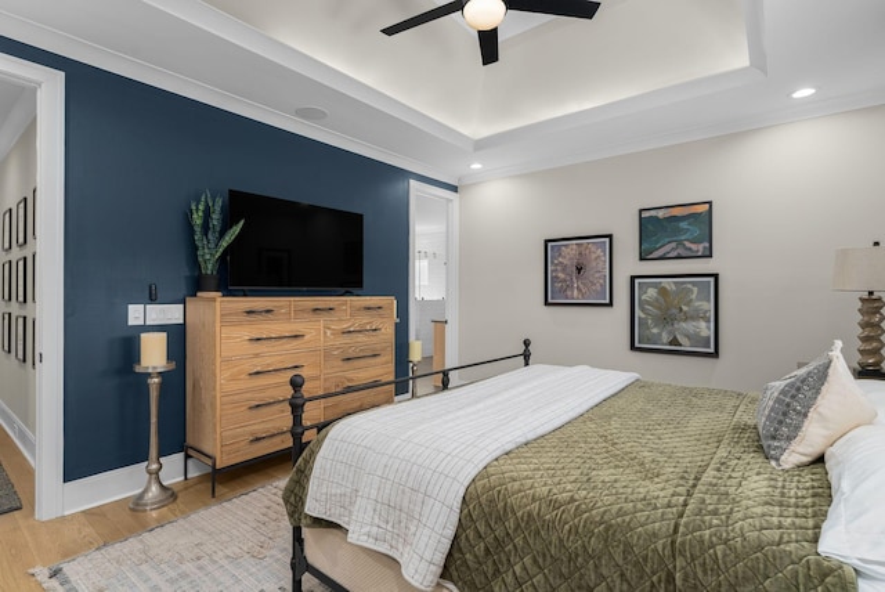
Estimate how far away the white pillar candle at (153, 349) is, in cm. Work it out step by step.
Endpoints: (154, 331), (153, 367)
Physical size ≈ 19.5 cm
Size in pixels = √((154 − 153)² + (367 − 331)²) = 36 px
Focal length ≈ 460 px
Distance from the camera = focal length × physical size ÷ size in pixels = 460 × 19.5 ÷ 36 = 249.2 cm
